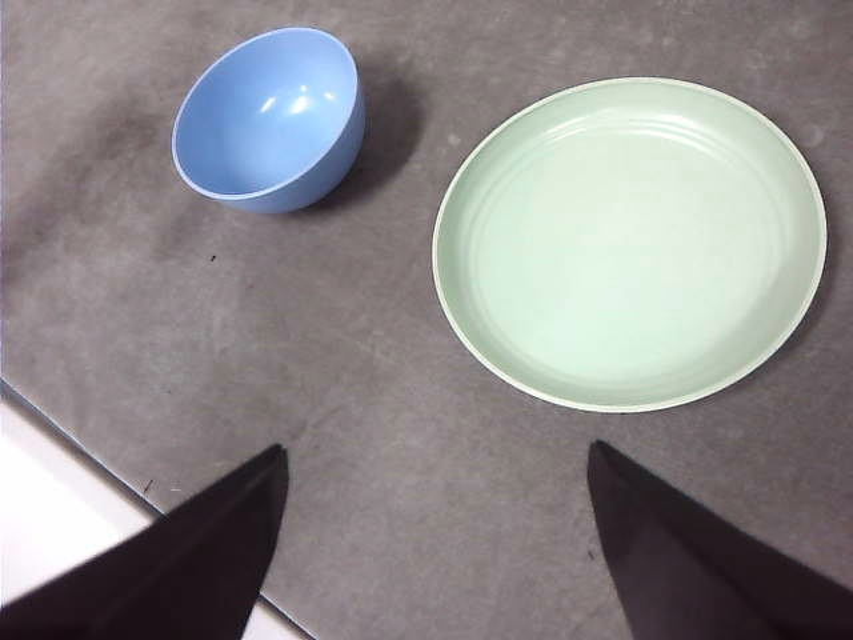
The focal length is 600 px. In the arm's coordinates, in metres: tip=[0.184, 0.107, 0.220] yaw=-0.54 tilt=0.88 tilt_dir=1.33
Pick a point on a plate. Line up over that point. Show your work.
Plate: at (629, 242)
Where the gripper would land: (569, 554)
Error right in the image ≈ 0.049 m
Error up in the image ≈ 0.162 m
Image right, in the arm's axes = (cos(yaw), sin(yaw)) = (cos(-0.54), sin(-0.54)) = (0.858, -0.514)
Image up, in the arm's axes = (-sin(yaw), cos(yaw)) = (0.514, 0.858)
Move = error right * image right + error up * image up = 0.049 * (0.858, -0.514) + 0.162 * (0.514, 0.858) = (0.125, 0.114) m
Goal = tip + move = (0.184, 0.107) + (0.125, 0.114) = (0.309, 0.221) m
Distance to move = sqrt(0.125^2 + 0.114^2) = 0.169 m
Lined up before the move (within 0.02 m)? 0.169 >= 0.02, so no
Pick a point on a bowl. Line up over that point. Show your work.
Bowl: at (269, 120)
Where the gripper would land: (569, 554)
Error right in the image ≈ -0.186 m
Error up in the image ≈ 0.297 m
Image right, in the arm's axes = (cos(yaw), sin(yaw)) = (cos(-0.54), sin(-0.54)) = (0.858, -0.514)
Image up, in the arm's axes = (-sin(yaw), cos(yaw)) = (0.514, 0.858)
Move = error right * image right + error up * image up = -0.186 * (0.858, -0.514) + 0.297 * (0.514, 0.858) = (-0.007, 0.350) m
Goal = tip + move = (0.184, 0.107) + (-0.007, 0.350) = (0.177, 0.457) m
Distance to move = sqrt((-0.007)^2 + 0.350^2) = 0.350 m
Lined up before the move (within 0.02 m)? 0.350 >= 0.02, so no
